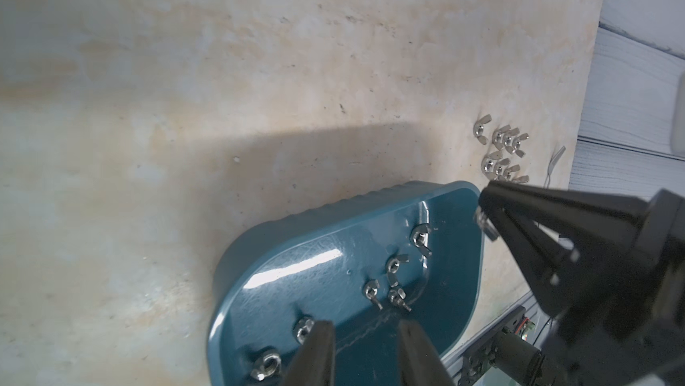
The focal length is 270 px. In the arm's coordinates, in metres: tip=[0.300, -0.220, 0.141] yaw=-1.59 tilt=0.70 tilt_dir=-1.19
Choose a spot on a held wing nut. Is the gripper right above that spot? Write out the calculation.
Held wing nut: at (487, 227)
Spot straight below the gripper: (284, 253)
Offset right in the picture ≈ 0.124 m
Offset up in the picture ≈ -0.004 m
Picture right, in the arm's axes = (cos(yaw), sin(yaw)) = (cos(-1.59), sin(-1.59)) = (-0.019, -1.000)
Picture up, in the arm's axes = (-sin(yaw), cos(yaw)) = (1.000, -0.019)
Move = offset right × picture right + offset up × picture up = 0.124 × (-0.019, -1.000) + (-0.004) × (1.000, -0.019) = (-0.006, -0.124) m
Goal = tip + move = (0.300, -0.220) + (-0.006, -0.124) = (0.294, -0.344) m
Distance to move = √((-0.006)² + (-0.124)²) = 0.124 m
Lined up (within 0.02 m)? 0.124 ≥ 0.02, so no
